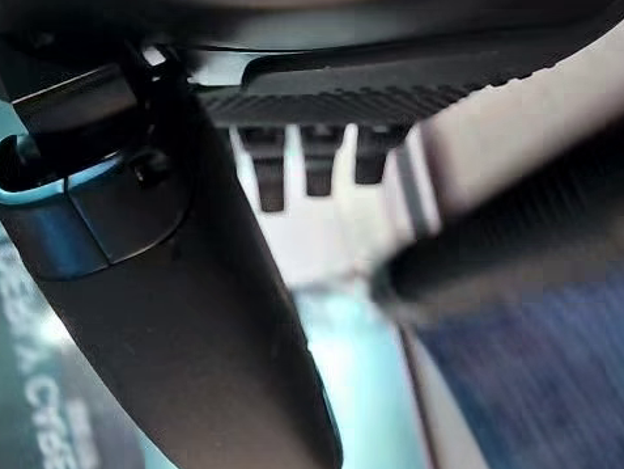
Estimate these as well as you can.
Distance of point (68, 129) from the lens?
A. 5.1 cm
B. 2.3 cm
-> A. 5.1 cm
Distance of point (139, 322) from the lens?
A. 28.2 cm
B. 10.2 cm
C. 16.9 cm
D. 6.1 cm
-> D. 6.1 cm
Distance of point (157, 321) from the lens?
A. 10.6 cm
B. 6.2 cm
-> B. 6.2 cm
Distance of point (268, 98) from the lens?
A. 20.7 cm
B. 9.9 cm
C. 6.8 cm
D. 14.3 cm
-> C. 6.8 cm
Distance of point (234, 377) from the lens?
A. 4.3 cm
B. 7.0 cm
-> B. 7.0 cm
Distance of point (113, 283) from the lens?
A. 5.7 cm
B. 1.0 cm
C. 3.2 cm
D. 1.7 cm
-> A. 5.7 cm
